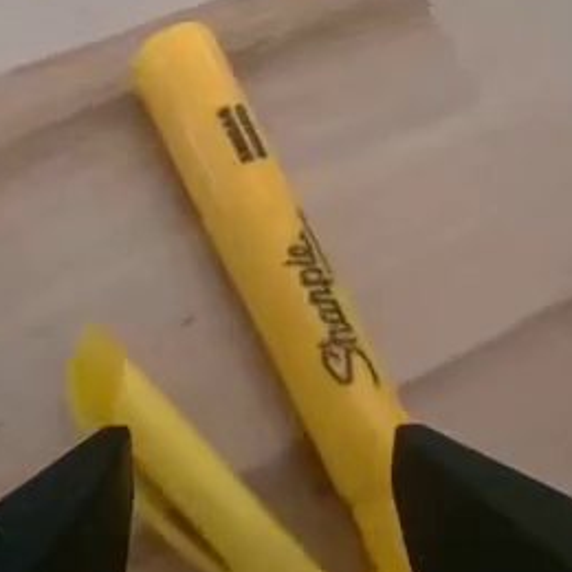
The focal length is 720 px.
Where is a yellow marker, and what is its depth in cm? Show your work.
Location: (185, 82)
Opposite edges: (267, 349), (350, 309)
Apparent size = sqrt((350 - 267)^2 + (349 - 309)^2) = 92 px
Real size: about 1.6 cm
Depth = focal length * real size / apparent size = 720 * 1.6 / 92 = 12.5 cm
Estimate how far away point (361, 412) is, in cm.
12.3
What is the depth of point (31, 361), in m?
0.132
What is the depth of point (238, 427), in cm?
13.4
